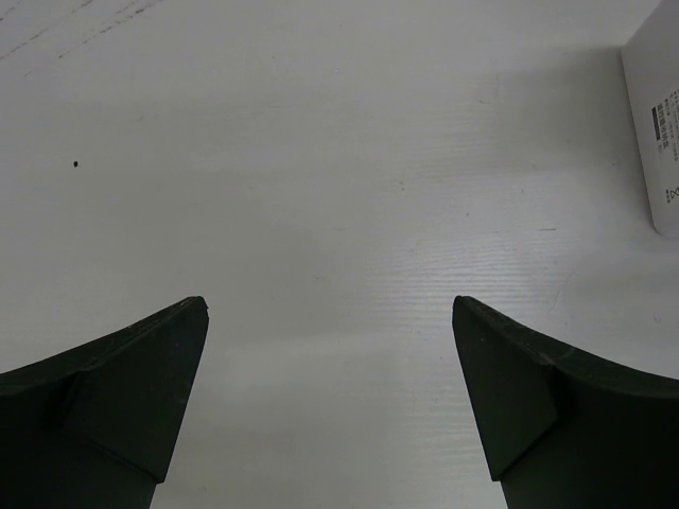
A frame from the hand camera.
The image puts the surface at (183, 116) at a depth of 29.0 centimetres.
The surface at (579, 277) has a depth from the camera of 25.6 centimetres.
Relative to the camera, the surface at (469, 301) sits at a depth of 13.5 centimetres.
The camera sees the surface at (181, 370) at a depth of 12.9 centimetres.
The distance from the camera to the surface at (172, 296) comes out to 26.2 centimetres.
